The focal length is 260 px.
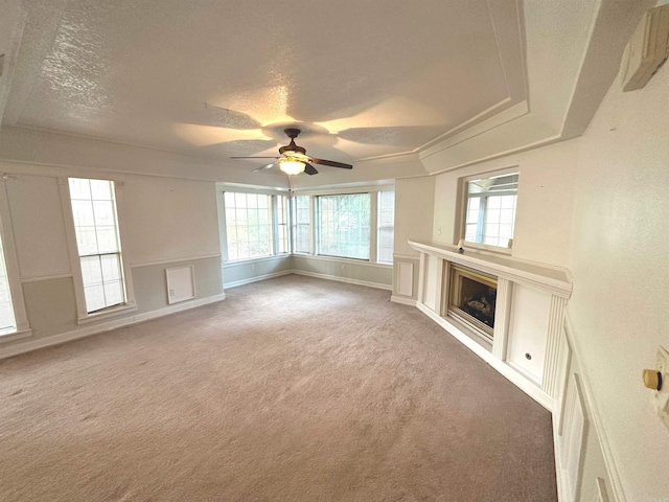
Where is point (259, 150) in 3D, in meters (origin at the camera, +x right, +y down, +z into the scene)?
(-1.06, -1.43, 3.73)

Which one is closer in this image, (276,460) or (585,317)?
(585,317)

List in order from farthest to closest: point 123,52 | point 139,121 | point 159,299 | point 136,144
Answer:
1. point 159,299
2. point 136,144
3. point 139,121
4. point 123,52

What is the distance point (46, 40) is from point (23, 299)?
3038mm

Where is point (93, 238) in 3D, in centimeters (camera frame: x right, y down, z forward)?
(-315, -16, 343)

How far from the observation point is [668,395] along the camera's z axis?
1.73 ft

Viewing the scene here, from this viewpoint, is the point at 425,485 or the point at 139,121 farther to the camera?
the point at 139,121

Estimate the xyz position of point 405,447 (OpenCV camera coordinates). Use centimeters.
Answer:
(47, 132, 176)

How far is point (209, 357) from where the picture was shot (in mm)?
2867

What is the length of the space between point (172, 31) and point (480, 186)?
3.25 metres

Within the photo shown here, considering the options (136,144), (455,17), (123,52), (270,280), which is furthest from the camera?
(270,280)

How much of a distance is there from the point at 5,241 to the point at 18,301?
0.68 m

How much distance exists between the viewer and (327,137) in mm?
3102

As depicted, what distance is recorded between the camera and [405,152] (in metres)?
3.93

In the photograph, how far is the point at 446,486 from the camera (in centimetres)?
150

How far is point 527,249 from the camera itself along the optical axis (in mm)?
2453

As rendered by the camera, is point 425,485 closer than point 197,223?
Yes

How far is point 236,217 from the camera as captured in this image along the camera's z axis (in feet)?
18.7

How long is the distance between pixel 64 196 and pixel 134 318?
1.79 m

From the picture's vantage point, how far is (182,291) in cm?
433

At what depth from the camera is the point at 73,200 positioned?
324 cm

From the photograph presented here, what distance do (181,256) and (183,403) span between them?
8.93 ft

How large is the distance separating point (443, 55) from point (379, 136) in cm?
158
